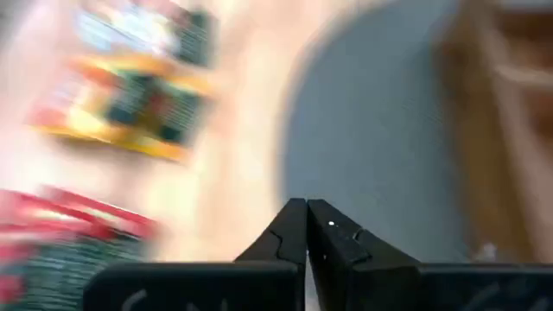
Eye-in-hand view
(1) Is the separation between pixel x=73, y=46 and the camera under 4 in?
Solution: no
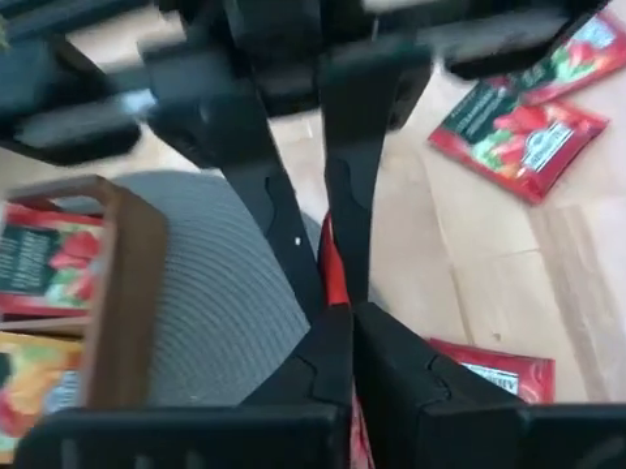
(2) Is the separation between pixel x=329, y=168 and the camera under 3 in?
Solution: no
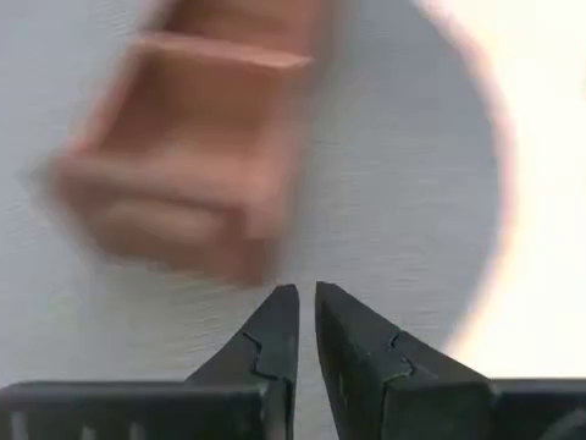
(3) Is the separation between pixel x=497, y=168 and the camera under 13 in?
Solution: yes
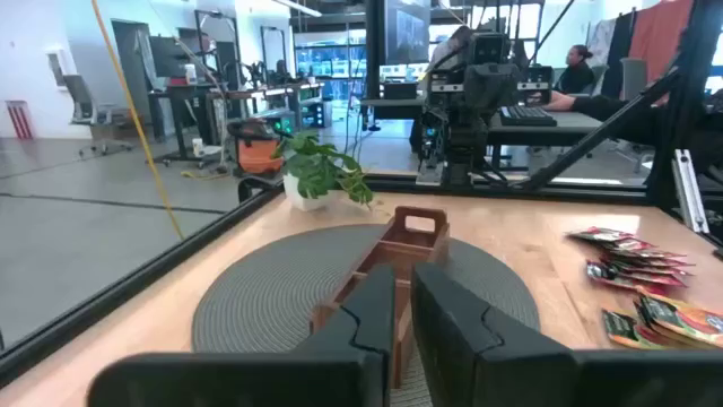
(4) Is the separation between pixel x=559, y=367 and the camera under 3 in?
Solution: yes
